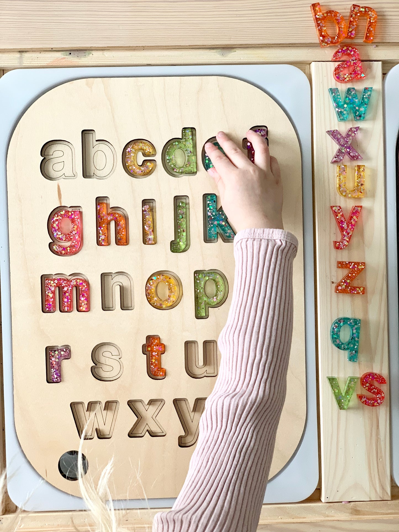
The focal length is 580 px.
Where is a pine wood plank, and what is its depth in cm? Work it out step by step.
Location: (366, 244)
Edge pixels: (331, 65), (356, 499)
Size in pixels = √((356 - 331)² + (499 - 65)²) = 435 px
Real size ≈ 41.4 cm
Depth = focal length · real size / size in pixels = 580 · 41.4 / 435 = 55.2 cm
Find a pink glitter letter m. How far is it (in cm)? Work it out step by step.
Location: (65, 292)
Edge pixels: (41, 291), (89, 293)
Size in pixels = √((89 - 41)² + (293 - 291)²) = 48 px
Real size ≈ 4.5 cm
Depth = focal length · real size / size in pixels = 580 · 4.5 / 48 = 54.4 cm
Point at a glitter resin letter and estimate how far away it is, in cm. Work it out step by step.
Location: (181, 225)
Edge pixels: (180, 253), (182, 196)
Size in pixels = √((182 - 180)² + (253 - 196)²) = 57 px
Real size ≈ 5.4 cm
Depth = focal length · real size / size in pixels = 580 · 5.4 / 57 = 54.9 cm
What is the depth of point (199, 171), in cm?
54.6
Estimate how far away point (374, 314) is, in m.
0.553
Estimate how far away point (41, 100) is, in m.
0.540
